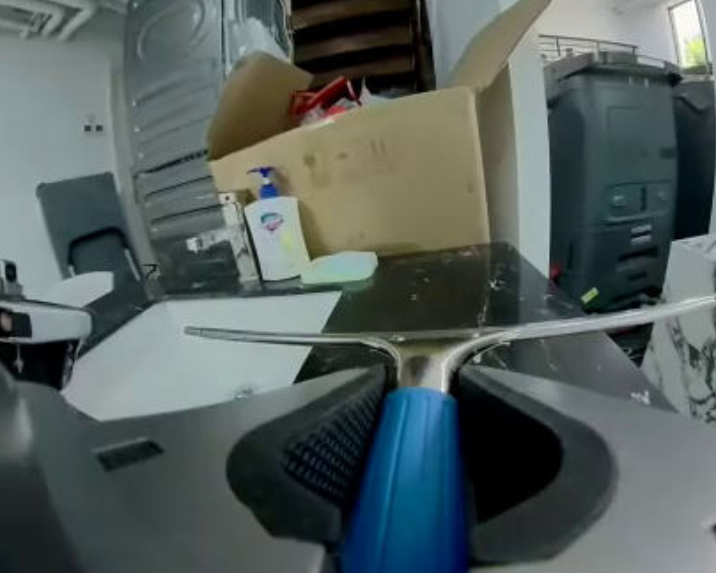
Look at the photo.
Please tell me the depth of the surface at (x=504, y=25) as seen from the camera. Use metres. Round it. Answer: 0.34 m
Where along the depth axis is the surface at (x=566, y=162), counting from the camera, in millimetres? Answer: 672 mm
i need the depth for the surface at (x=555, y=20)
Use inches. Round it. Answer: 81 in
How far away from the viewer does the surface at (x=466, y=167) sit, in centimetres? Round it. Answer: 40 cm
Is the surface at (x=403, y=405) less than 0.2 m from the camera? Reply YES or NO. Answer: YES
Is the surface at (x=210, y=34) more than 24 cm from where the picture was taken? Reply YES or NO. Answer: YES
